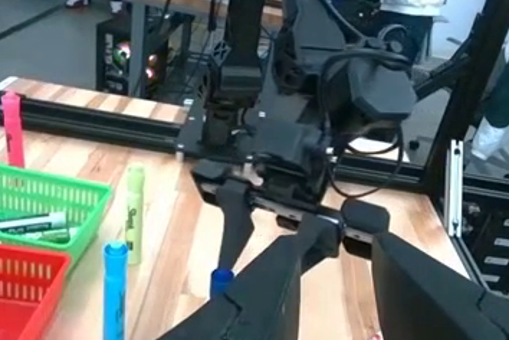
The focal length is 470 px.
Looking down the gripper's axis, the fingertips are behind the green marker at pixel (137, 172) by 13.2 inches.
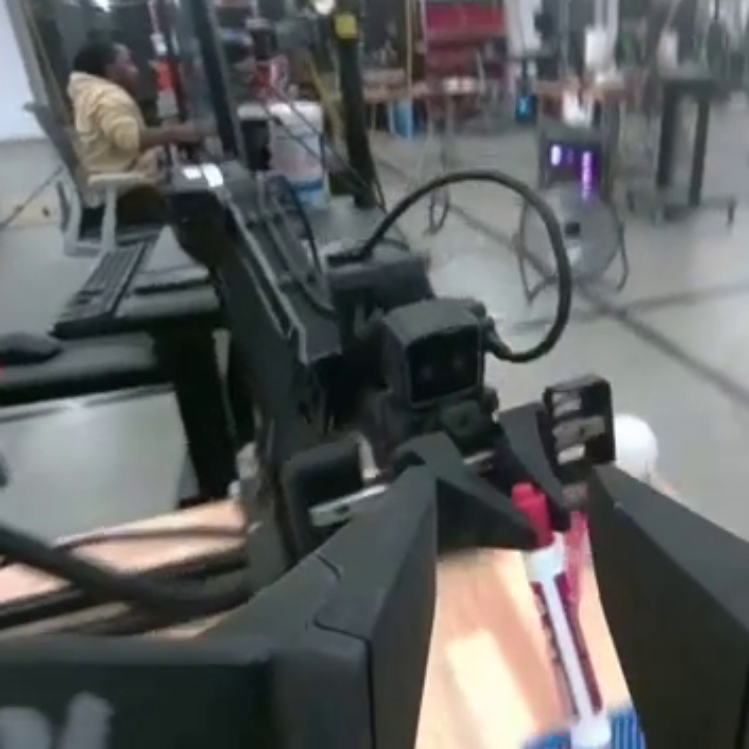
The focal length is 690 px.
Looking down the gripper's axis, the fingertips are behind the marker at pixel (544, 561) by 6.4 inches.
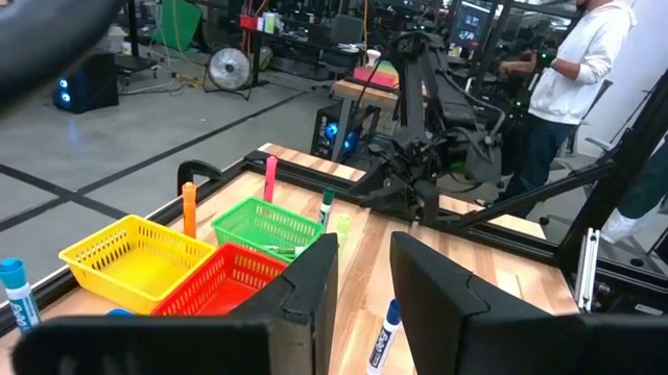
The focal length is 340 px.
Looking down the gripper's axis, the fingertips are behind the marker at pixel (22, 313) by 6.8 inches.
